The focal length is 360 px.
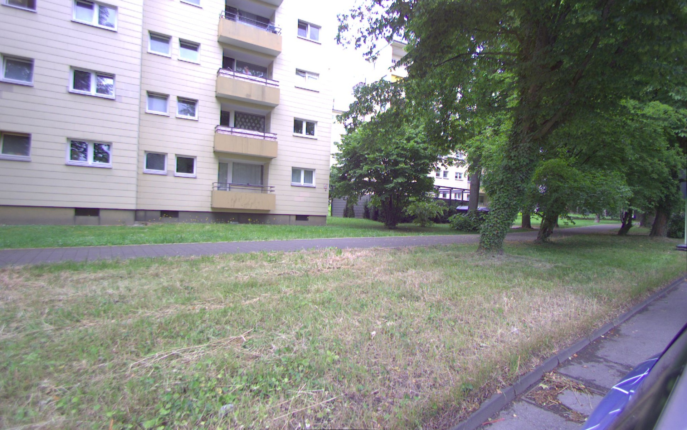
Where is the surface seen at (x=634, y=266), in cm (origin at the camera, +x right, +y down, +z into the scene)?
(697, 125, 836)

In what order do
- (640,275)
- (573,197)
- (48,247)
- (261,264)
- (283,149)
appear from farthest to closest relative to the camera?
(283,149) > (573,197) > (48,247) > (640,275) > (261,264)

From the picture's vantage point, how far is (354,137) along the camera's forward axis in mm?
19995

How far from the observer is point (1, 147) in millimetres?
12775

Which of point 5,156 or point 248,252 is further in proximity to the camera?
point 5,156

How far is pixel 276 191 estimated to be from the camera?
62.5 feet

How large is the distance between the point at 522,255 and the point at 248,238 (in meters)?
7.82

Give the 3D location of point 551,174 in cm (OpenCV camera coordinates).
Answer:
(629, -103, 1053)

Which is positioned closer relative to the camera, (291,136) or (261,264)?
(261,264)

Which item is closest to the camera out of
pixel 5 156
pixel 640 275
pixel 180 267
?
pixel 180 267

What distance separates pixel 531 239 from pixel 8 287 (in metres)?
16.0

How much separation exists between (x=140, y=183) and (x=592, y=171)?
17878mm

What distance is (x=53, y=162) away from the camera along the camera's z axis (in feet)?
43.7

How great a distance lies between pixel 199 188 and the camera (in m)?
17.2

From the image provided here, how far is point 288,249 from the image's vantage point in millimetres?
9000

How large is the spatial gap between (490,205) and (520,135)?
1814mm

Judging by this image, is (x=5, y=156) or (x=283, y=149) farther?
(x=283, y=149)

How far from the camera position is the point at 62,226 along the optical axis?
485 inches

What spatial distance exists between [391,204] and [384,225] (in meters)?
1.29

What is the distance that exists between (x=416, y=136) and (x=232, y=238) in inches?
400

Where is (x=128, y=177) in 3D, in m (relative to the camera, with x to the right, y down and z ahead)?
(-8.59, -1.32, 14.49)

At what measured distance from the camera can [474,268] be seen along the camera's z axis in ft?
23.0

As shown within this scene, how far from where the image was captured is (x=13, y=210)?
42.1 feet
